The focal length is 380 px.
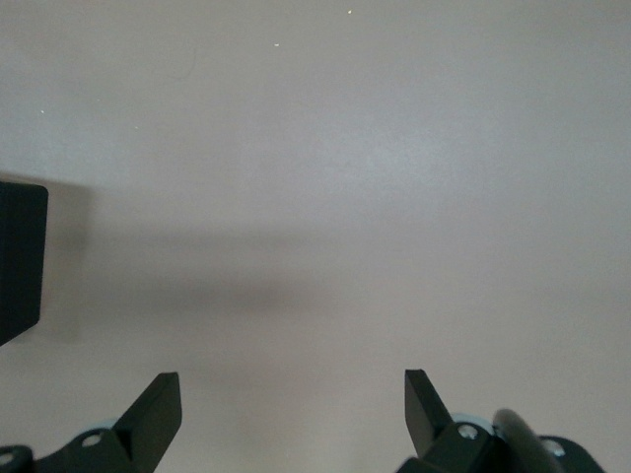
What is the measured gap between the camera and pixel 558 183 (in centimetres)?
56.4

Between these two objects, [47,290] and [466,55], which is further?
[47,290]

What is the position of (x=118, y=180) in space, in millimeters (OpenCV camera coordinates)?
(-302, -87, 575)

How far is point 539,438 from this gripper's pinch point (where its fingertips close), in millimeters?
94

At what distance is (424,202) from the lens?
57.1 cm

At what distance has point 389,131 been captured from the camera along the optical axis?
0.560m

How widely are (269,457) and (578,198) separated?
635 millimetres

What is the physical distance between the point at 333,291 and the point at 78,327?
412 millimetres

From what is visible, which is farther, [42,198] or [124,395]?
[124,395]

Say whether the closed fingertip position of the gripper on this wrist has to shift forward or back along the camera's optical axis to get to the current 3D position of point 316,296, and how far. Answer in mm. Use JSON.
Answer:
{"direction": "forward", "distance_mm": 428}

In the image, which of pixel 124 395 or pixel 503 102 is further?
pixel 124 395

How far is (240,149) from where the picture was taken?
56.7 cm

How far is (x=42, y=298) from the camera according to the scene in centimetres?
59.8

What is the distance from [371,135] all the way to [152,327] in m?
0.452

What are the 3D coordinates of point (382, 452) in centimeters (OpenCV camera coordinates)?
(10.5, 35.3, 62.3)

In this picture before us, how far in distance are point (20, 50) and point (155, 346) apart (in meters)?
0.484

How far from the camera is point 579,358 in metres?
0.597

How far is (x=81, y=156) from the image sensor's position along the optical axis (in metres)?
0.571

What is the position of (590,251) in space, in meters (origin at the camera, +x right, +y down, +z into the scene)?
(0.415, 0.021, 0.576)

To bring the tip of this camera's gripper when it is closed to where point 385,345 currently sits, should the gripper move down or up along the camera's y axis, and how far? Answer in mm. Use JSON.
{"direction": "down", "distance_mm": 109}

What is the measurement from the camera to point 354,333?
0.598 metres

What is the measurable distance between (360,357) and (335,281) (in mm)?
129

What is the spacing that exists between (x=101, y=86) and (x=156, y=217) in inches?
8.18

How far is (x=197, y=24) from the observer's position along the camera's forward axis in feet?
1.792

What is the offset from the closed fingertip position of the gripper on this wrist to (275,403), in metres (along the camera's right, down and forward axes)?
(-0.058, 0.208, 0.451)
